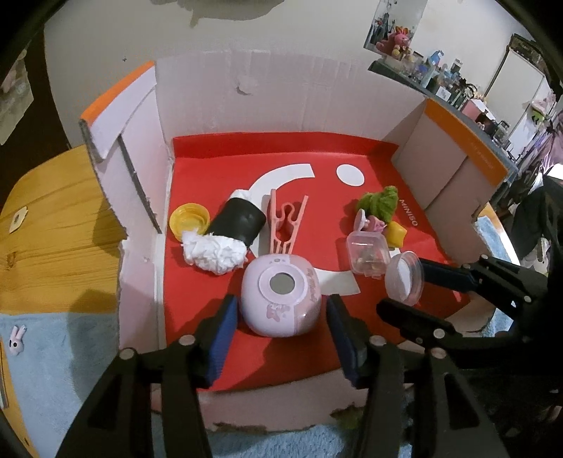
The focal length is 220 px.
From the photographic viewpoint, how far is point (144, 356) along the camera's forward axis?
0.06m

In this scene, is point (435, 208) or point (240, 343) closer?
point (240, 343)

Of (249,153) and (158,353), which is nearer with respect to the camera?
(158,353)

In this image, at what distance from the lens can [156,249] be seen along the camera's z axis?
0.13m

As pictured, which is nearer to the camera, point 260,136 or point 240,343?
point 240,343

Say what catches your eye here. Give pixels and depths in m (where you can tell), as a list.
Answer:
- wooden table (52, 218)
- yellow cap (189, 218): 0.145 m
- green plush (380, 203): 0.165 m
- pink clothes peg (285, 221): 0.156 m
- pink rounded case (282, 295): 0.105 m
- blue towel (52, 352)

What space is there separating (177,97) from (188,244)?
0.12 metres

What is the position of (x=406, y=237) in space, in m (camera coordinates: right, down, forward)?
(0.116, -0.007, 0.179)

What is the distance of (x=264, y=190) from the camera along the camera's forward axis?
181 millimetres

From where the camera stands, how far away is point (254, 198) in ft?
0.57

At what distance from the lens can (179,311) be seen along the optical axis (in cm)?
11.9

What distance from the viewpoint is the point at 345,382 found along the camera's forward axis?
10.0cm

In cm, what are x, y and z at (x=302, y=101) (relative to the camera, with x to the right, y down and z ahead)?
(1.9, -13.0, 16.6)

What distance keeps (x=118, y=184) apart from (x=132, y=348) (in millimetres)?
74

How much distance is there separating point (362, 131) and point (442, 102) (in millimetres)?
959

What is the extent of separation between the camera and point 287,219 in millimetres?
156

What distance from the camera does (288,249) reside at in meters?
0.15

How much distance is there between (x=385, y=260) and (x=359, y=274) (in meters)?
0.02
